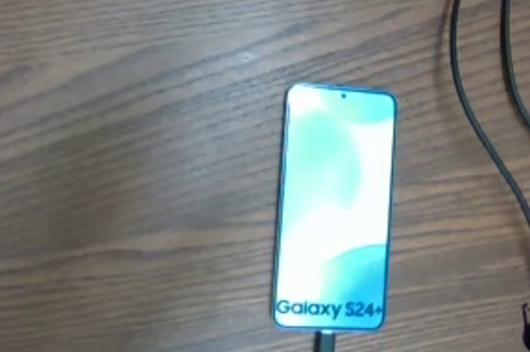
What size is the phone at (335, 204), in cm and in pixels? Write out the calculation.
True size ≈ 15.8 cm
Edge pixels: (327, 329), (344, 86)
Size in pixels = √((344 − 327)² + (329 − 86)²) = 244 px
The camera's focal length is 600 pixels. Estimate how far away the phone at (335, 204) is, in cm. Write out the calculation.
Distance = focal length × true size ÷ size in pixels = 600 × 15.8 ÷ 244 = 38.9 cm
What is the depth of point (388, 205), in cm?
40.0
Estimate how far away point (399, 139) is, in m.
0.413
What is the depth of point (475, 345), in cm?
41.1
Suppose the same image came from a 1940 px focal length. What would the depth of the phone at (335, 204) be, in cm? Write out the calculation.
Distance = focal length × true size ÷ size in pixels = 1940 × 15.8 ÷ 244 = 125.6 cm
